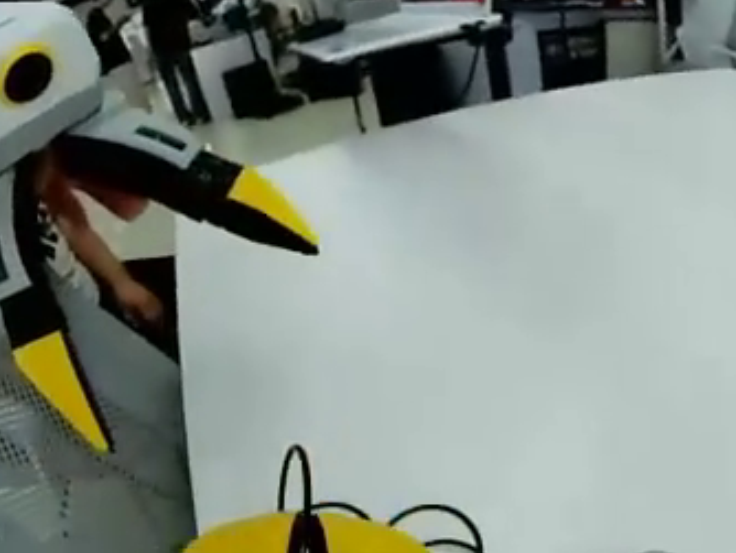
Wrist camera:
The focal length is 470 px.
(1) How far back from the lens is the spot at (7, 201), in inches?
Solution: 6 in
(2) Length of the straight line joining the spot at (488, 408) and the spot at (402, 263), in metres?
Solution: 0.14 m
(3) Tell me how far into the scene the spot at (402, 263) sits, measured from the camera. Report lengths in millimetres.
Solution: 326 mm
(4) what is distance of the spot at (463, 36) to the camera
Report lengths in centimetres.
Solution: 58 cm
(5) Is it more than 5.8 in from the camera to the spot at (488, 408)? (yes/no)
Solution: yes
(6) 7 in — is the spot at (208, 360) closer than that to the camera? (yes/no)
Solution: no
